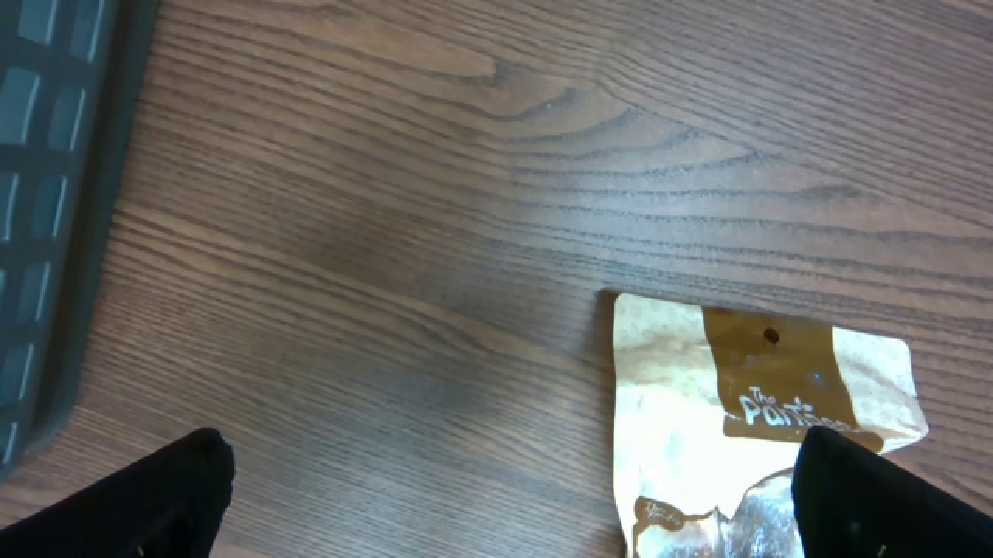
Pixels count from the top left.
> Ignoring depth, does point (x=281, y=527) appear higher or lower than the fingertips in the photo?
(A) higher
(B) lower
B
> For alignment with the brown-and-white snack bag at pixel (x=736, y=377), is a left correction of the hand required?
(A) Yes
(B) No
B
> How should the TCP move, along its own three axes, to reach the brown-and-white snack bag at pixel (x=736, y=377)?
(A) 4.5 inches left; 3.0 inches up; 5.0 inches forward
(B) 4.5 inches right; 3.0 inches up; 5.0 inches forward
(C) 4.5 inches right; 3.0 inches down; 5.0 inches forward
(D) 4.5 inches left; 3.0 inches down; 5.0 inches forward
C
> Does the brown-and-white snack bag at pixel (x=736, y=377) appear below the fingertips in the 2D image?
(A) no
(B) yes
A
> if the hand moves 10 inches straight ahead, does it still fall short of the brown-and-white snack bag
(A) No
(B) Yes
A
